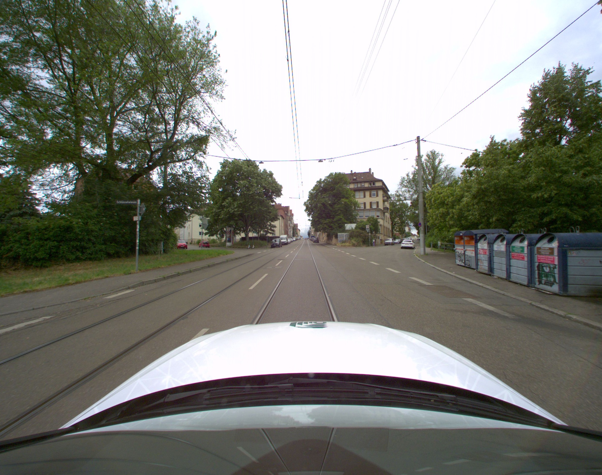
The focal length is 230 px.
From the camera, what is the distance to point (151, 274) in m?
9.48

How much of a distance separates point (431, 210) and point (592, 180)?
11.0 meters

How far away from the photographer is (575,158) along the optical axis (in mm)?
9290

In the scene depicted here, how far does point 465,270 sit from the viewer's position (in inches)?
426

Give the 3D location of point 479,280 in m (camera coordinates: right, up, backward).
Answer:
(6.44, -1.63, -8.30)

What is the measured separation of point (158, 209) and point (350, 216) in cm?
4928

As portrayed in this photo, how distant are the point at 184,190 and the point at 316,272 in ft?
38.5

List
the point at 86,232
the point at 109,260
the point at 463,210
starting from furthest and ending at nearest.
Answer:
the point at 463,210, the point at 109,260, the point at 86,232

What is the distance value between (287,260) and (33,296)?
451 inches

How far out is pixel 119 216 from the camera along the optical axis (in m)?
13.7

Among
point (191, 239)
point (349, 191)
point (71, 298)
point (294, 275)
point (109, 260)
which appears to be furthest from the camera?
point (191, 239)

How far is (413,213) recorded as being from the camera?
1902 inches

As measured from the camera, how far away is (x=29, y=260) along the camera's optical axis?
1084 cm

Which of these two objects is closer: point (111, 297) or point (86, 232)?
point (111, 297)

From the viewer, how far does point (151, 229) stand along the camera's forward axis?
14.3m

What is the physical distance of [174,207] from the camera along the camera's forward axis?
56.5 feet

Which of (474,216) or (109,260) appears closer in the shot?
(474,216)

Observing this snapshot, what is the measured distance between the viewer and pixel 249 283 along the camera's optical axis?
312 inches

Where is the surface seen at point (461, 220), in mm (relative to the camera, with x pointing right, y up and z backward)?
(11958, 1205, -17256)

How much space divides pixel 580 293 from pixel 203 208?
21382 mm

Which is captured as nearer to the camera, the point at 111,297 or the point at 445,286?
the point at 111,297

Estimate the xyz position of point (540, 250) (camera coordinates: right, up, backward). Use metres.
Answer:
(6.94, -0.43, -6.65)

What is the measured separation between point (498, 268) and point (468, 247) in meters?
2.98
